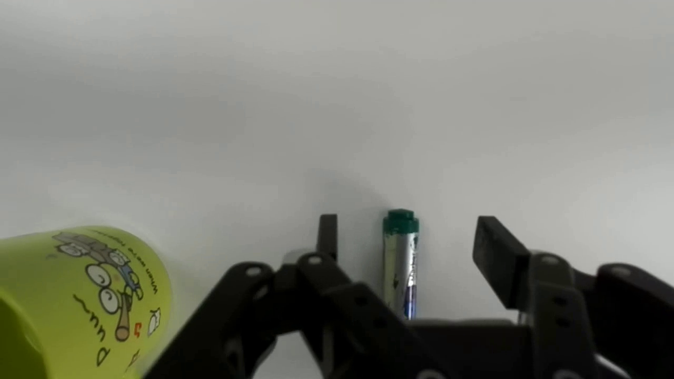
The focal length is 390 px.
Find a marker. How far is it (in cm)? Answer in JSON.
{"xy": [400, 263], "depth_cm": 21.0}
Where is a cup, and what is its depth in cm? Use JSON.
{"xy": [95, 295], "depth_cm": 15.3}
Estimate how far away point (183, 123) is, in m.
0.215
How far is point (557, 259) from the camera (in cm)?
12.4
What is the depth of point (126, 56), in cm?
21.2
